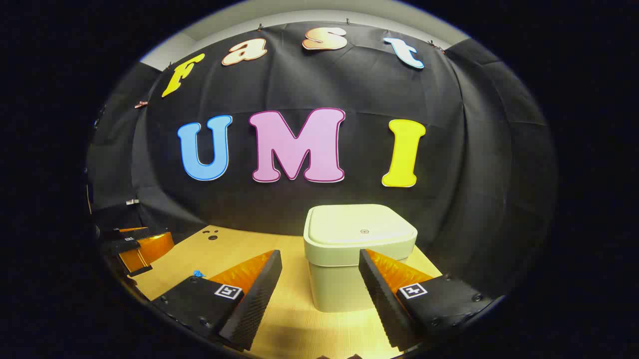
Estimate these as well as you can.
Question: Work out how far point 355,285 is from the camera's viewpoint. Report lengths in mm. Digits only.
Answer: 230

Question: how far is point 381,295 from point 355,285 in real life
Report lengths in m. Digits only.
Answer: 0.204

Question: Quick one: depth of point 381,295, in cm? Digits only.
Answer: 7.3

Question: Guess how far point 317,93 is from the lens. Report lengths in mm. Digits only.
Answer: 486

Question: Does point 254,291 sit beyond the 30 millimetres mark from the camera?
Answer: Yes.

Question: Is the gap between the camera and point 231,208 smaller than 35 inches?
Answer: Yes.

